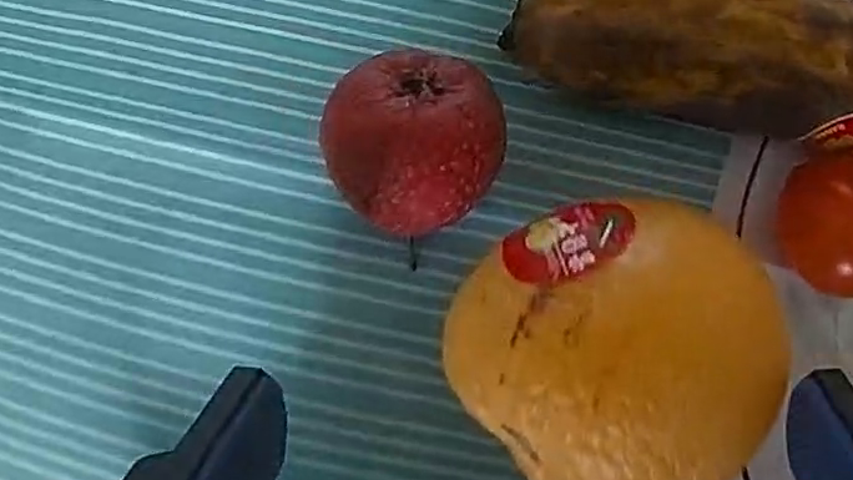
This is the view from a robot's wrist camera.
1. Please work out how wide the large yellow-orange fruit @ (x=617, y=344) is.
4.6 centimeters
